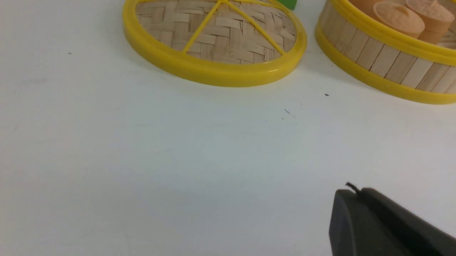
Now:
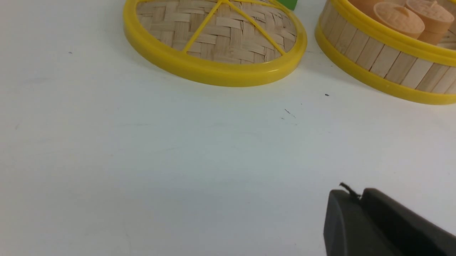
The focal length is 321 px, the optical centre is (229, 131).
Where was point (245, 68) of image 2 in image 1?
[245, 68]
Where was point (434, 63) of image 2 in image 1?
[434, 62]
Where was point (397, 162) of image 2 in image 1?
[398, 162]
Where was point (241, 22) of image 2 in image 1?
[241, 22]
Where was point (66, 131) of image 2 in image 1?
[65, 132]
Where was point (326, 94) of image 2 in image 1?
[326, 94]
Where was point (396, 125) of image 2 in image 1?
[396, 125]
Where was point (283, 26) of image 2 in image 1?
[283, 26]
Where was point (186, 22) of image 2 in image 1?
[186, 23]
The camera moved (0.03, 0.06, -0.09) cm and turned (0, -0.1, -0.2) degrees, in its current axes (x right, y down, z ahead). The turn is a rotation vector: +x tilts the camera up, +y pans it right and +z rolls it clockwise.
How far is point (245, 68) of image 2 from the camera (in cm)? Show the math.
Same point in image 1: (245, 68)
Lens distortion: small
Without the rotation = (245, 68) rotated by (0, 0.1, 0.2) degrees = (246, 68)
Disparity in x = 246 - 245 = 1 px, too small to triangulate
Estimated depth ~ 31.6 cm
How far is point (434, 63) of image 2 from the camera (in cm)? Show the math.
Same point in image 1: (434, 62)
Lens distortion: small
Without the rotation = (434, 62) rotated by (0, 0.1, 0.2) degrees = (435, 63)
Disparity in x = 435 - 434 = 1 px, too small to triangulate
Estimated depth ~ 33.4 cm
